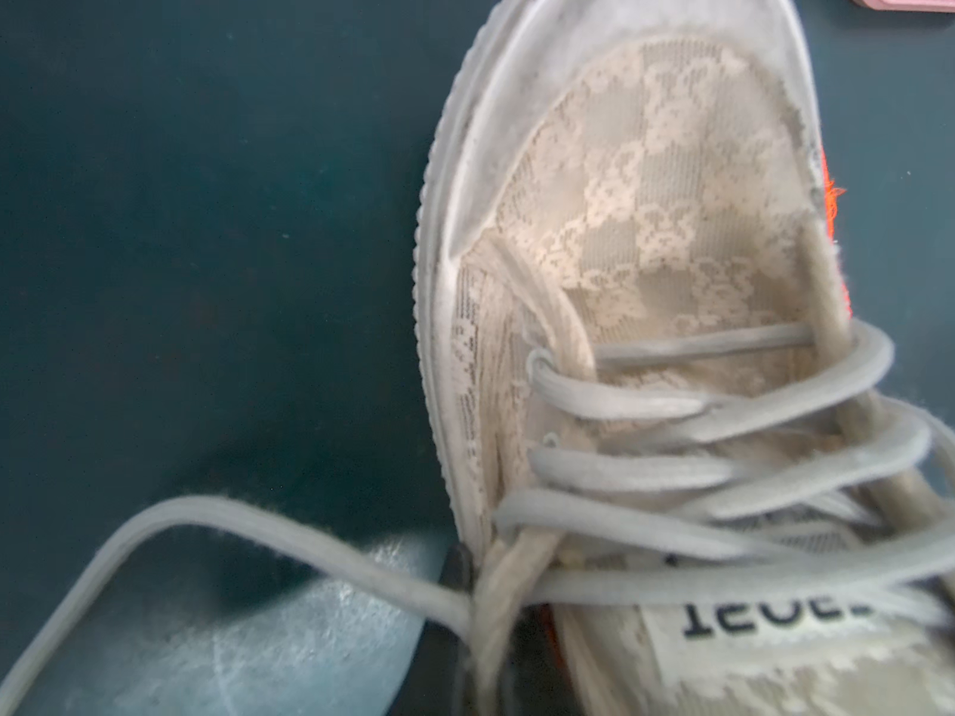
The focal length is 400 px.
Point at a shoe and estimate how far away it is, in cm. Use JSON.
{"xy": [679, 458], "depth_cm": 7.5}
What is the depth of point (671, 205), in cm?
9.9
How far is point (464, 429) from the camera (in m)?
0.088
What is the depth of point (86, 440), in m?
0.090
